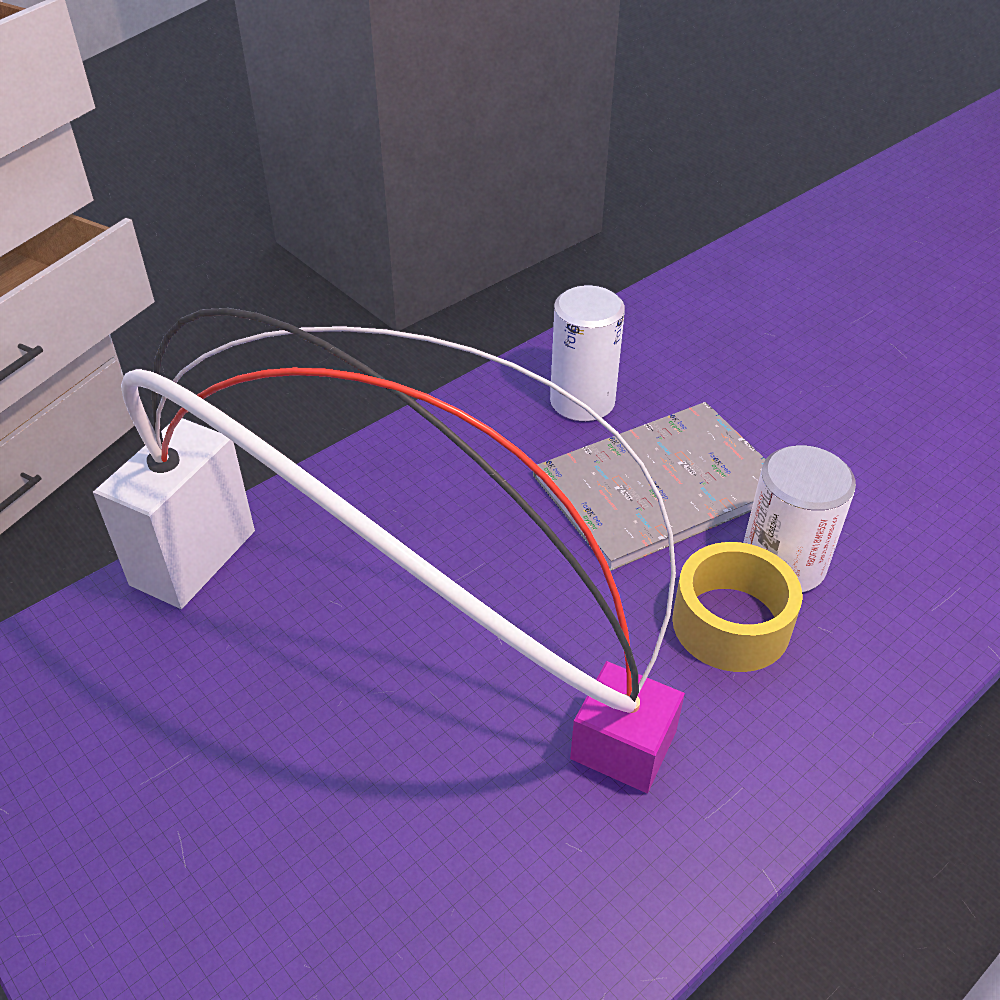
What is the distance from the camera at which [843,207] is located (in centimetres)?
134.1

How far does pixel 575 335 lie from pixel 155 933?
0.600m

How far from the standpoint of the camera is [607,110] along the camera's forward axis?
2.255m

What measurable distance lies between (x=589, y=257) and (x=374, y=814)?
1.855 m

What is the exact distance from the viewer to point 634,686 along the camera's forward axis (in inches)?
28.21

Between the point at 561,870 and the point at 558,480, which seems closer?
the point at 561,870

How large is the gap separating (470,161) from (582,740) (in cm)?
156.8

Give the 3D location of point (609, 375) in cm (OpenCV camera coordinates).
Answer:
(10.6, -12.0, 100.9)

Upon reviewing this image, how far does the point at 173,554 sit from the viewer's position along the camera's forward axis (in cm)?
83.8

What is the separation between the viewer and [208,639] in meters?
0.854

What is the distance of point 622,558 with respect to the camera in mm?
906

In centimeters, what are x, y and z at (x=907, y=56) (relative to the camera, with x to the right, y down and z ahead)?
(124.8, -135.9, 319.6)

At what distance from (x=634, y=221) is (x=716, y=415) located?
62.91 inches

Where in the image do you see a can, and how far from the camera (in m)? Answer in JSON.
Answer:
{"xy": [801, 509], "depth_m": 0.815}

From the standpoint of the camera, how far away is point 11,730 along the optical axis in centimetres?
79.4

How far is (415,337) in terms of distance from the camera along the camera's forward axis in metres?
0.690

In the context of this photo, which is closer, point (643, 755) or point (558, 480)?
point (643, 755)

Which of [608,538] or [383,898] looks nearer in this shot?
[383,898]
